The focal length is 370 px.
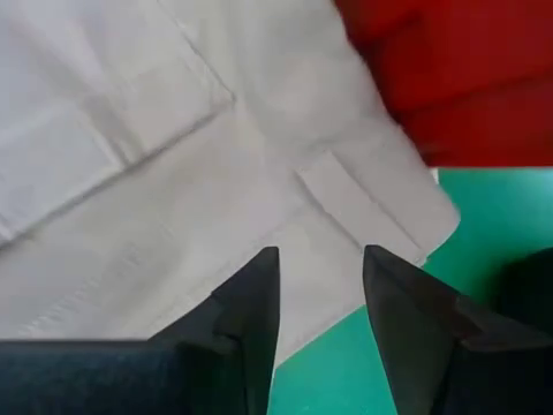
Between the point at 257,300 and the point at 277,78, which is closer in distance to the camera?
the point at 257,300

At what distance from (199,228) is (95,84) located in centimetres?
6.9

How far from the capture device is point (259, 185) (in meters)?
0.169

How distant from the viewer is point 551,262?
0.711 feet

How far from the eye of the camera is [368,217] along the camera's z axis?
0.178 metres

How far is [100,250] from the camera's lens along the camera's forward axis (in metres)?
0.148

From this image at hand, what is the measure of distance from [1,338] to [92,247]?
0.148 feet

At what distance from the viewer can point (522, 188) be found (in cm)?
24.2

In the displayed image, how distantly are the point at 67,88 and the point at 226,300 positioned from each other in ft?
0.382

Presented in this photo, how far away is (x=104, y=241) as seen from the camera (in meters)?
0.149

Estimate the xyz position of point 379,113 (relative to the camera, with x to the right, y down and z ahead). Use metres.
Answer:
(0.048, -0.044, 0.175)

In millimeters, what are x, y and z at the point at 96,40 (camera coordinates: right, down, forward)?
(-69, -64, 145)

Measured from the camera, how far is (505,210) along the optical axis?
23.7 centimetres

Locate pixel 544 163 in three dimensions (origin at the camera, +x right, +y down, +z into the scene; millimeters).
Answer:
(90, -15, 123)

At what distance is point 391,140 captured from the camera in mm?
177

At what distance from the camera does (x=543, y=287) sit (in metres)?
0.209

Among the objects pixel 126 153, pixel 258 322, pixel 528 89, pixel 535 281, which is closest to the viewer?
pixel 258 322

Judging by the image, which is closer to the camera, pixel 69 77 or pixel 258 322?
pixel 258 322

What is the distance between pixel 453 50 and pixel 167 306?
147 millimetres

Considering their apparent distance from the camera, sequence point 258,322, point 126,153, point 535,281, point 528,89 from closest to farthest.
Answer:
point 258,322 < point 528,89 < point 126,153 < point 535,281

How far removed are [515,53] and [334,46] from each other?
0.079m

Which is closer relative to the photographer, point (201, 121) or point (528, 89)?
point (528, 89)

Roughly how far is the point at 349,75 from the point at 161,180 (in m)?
0.095
